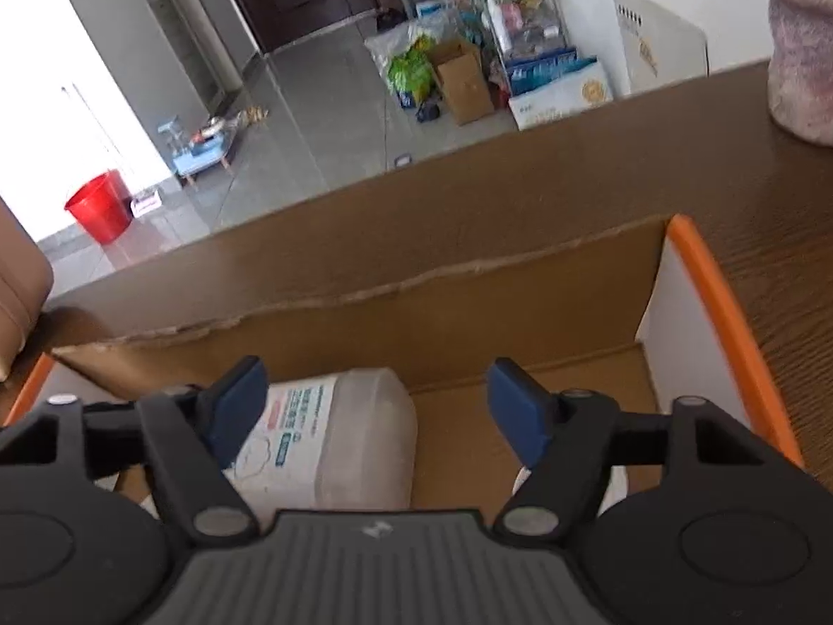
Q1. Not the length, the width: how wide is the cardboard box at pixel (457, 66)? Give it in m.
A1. approx. 0.176 meters

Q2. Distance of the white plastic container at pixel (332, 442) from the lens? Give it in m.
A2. approx. 0.178 meters

